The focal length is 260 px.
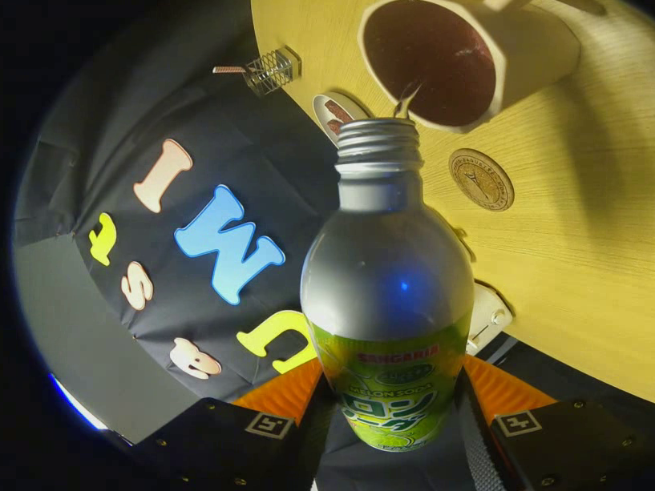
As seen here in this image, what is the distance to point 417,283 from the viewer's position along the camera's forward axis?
73 mm

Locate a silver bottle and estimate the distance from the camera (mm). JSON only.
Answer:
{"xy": [388, 273], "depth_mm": 73}

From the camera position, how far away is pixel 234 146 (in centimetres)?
75.5

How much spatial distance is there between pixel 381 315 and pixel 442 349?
1.17 inches

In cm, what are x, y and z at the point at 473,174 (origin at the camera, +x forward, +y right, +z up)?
(28.7, 18.0, 10.8)

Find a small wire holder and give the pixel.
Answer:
(268, 72)

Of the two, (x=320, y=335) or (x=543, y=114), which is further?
(x=543, y=114)

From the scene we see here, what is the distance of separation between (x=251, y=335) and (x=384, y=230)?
0.931m

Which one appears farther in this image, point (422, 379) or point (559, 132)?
point (559, 132)

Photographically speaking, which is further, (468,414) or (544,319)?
(544,319)

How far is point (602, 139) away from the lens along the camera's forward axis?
96 millimetres

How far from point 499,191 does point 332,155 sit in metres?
0.556

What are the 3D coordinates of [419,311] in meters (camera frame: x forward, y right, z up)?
(0.072, 0.027, -0.023)

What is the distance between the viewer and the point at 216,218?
808mm

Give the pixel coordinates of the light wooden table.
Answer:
[636, 234]

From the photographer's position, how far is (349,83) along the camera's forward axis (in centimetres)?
34.8

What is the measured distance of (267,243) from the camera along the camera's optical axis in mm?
804

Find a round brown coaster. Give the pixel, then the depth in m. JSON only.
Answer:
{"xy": [481, 179], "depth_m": 0.279}

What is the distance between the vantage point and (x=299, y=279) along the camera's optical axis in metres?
0.816

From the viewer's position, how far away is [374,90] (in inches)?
12.29

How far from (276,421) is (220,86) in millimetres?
1034

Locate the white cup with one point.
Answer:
(464, 54)

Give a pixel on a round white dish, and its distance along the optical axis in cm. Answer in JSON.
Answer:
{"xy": [334, 114], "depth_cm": 45.1}
